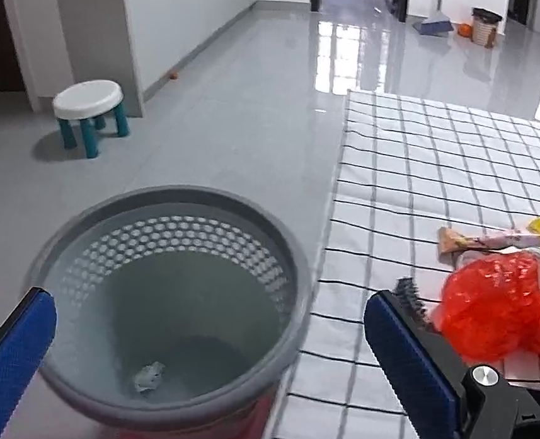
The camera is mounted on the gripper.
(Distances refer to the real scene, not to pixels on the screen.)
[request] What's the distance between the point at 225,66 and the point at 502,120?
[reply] 1.59 m
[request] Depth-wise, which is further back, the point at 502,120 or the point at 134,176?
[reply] the point at 134,176
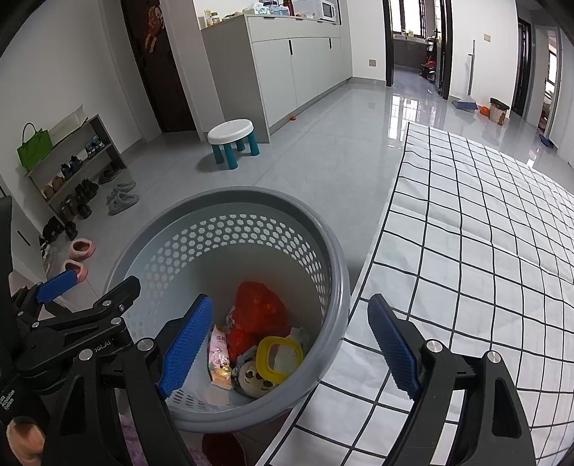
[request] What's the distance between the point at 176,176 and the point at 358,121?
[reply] 1.31 m
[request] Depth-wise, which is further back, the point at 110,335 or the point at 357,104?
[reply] the point at 357,104
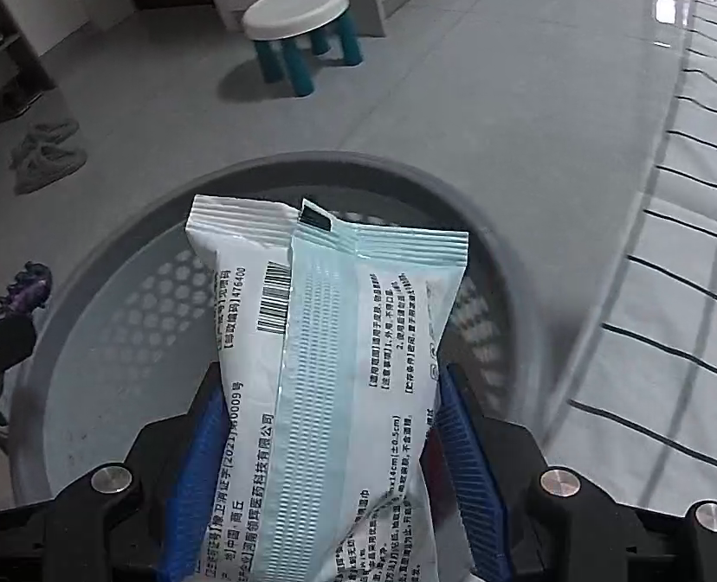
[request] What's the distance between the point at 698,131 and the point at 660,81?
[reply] 0.97 m
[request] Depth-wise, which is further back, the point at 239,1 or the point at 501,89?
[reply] the point at 239,1
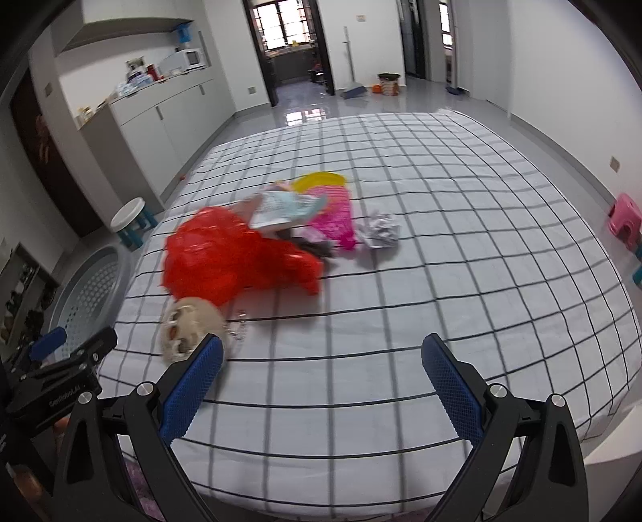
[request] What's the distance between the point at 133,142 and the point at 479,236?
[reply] 1.66 m
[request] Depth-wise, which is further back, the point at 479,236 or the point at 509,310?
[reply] the point at 479,236
